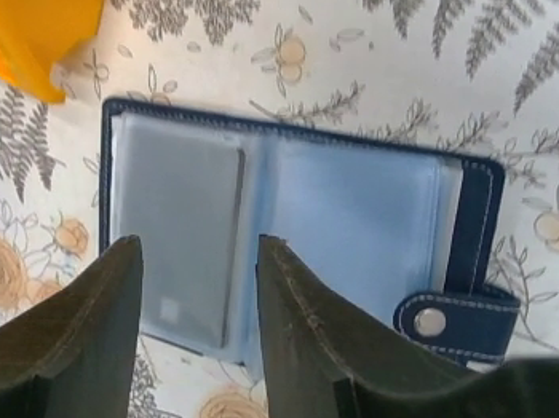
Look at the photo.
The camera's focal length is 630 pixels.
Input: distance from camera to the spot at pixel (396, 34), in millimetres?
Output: Looks like 216 millimetres.
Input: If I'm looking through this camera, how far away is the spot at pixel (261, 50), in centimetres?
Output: The depth is 23.4 centimetres.
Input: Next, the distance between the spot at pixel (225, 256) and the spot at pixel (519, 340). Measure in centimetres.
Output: About 10.8 centimetres apart.
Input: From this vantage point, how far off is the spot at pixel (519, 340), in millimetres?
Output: Depth: 226 millimetres.
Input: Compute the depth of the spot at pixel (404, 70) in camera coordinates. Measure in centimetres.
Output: The spot at pixel (404, 70) sits about 21.8 centimetres away.
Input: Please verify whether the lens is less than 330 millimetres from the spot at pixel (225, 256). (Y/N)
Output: Y
